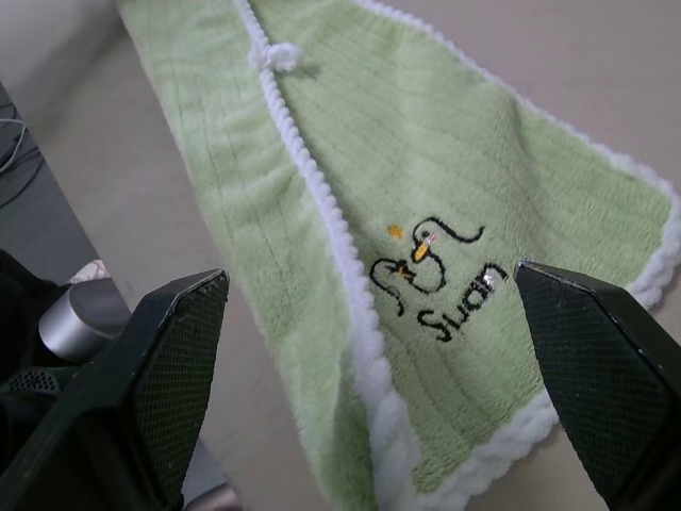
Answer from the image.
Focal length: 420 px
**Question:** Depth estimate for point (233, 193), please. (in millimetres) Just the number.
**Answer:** 223

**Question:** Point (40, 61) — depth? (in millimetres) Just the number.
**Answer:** 373

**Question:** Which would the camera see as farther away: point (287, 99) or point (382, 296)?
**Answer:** point (287, 99)

